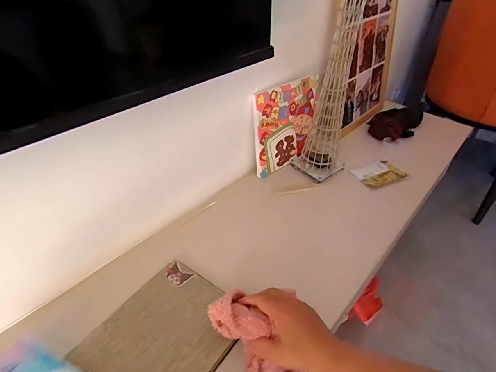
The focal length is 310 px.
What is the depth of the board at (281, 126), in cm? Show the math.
Edge pixels: (317, 75), (258, 177)
True size ≈ 27.2 cm
Size in the image = √((317 − 258)² + (177 − 75)²) = 118 px
Distance from the camera = focal length × true size / size in the image = 310 × 27.2 / 118 = 71.5 cm
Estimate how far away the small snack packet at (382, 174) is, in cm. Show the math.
Edge pixels: (350, 170), (408, 175)
True size ≈ 14.1 cm
Size in the image = √((408 − 350)² + (175 − 170)²) = 58 px
Distance from the camera = focal length × true size / size in the image = 310 × 14.1 / 58 = 75.4 cm
